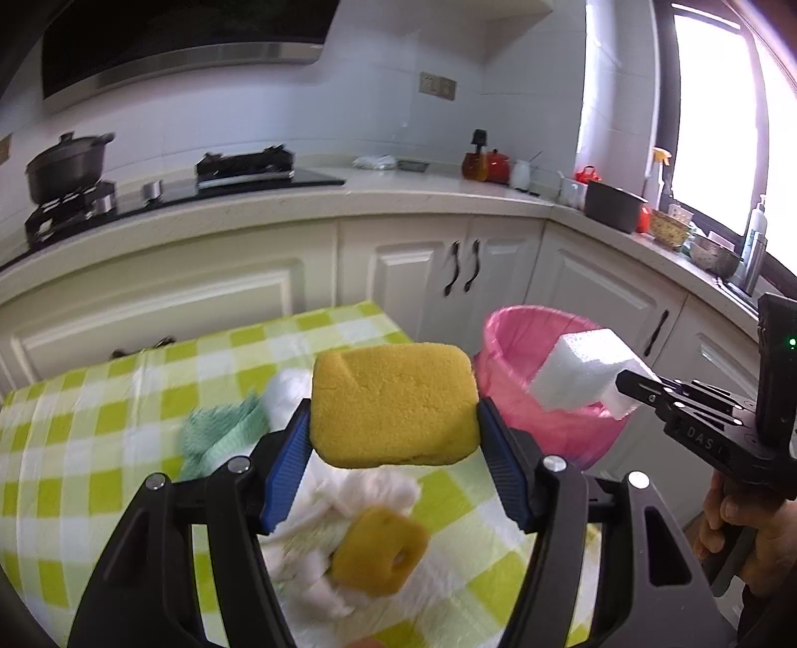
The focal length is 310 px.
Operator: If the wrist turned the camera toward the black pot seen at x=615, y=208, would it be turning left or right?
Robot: Right
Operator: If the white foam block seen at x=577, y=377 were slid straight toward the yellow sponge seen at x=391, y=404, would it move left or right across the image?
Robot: Left
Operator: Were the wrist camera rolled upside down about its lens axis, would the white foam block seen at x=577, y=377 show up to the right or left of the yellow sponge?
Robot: Left
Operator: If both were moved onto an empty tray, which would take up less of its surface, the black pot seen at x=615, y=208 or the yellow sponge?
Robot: The yellow sponge
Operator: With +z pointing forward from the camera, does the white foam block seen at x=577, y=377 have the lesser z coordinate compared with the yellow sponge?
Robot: No
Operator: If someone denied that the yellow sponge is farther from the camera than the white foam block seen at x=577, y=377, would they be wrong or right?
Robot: Right
